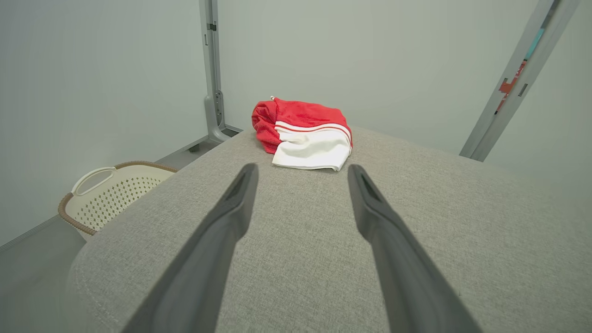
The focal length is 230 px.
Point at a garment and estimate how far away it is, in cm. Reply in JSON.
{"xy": [305, 147], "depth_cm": 33.8}
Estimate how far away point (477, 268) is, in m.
0.23
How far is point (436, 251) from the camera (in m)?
0.24
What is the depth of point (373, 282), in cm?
20.9
